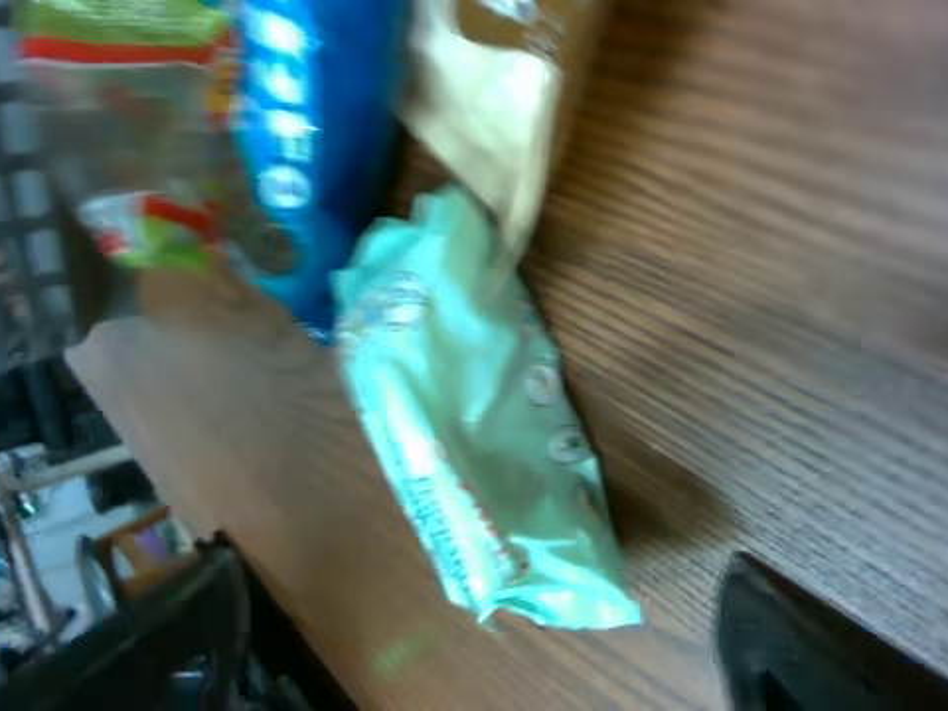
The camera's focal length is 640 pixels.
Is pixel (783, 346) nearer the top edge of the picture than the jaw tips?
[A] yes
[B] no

A

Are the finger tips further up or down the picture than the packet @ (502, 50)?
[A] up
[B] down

B

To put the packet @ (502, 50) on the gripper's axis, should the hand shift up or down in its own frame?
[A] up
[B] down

A

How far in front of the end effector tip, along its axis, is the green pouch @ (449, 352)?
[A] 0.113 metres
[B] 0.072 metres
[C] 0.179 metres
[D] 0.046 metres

B

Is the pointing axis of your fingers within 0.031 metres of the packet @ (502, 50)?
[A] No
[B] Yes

A

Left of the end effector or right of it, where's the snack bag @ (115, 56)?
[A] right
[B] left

B

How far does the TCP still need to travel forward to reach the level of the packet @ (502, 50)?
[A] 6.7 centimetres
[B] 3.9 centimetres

A

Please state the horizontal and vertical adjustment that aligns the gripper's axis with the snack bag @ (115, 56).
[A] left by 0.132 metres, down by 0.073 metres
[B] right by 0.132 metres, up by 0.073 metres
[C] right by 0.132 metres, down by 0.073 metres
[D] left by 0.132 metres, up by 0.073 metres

D

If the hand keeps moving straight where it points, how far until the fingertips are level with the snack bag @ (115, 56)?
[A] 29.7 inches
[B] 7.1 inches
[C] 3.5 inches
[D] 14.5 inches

B

